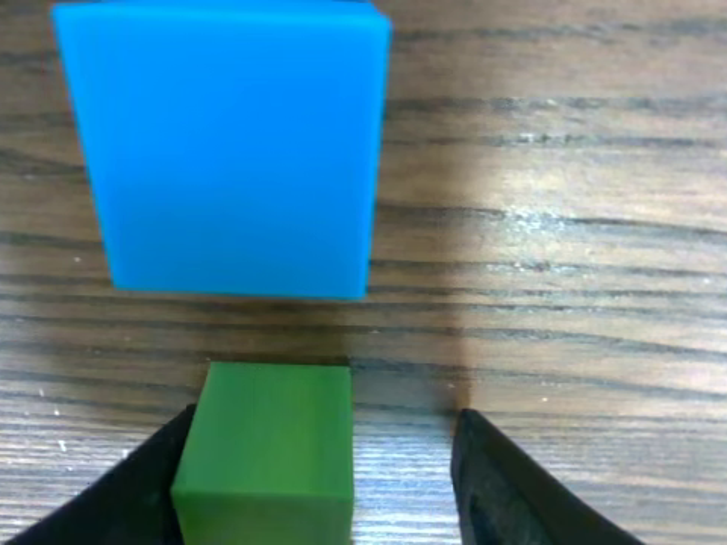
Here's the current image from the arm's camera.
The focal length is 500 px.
measured depth of the point at (423, 268) = 8.1 cm
true distance the blue cube at (220, 144) to the green cube at (264, 445) = 4.9 cm
farther target (the green cube at (264, 445), the blue cube at (220, 144)) = the green cube
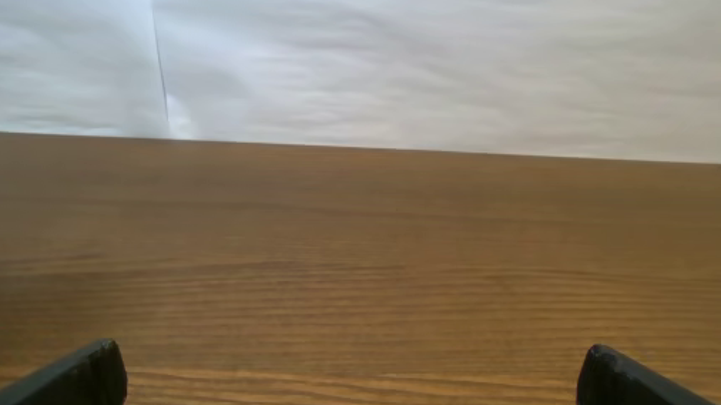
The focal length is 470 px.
measured depth of the brown wooden table at (393, 248) = 44.3 cm
true distance the point at (136, 141) to the brown wooden table at (393, 248) = 39.4 cm
farther target (the point at (136, 141), the point at (593, 370)) = the point at (136, 141)
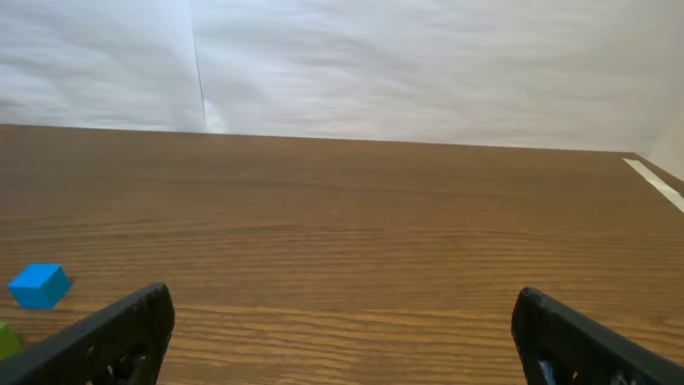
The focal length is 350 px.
measured depth of the white backdrop at (428, 64) = 57.2 cm
true distance the pale strip at (657, 185) to the white backdrop at (428, 64) = 41.4 cm
farther target (the point at (439, 128), the point at (631, 204)) = the point at (439, 128)
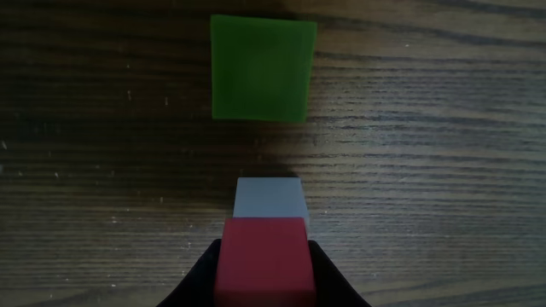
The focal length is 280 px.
measured depth of the red cube at (262, 255) = 7.7 cm
true distance the red cube at (262, 255) to the pale grey cube at (270, 198) = 2.8 cm
farther target (the pale grey cube at (270, 198), the green cube at (262, 66)) = the pale grey cube
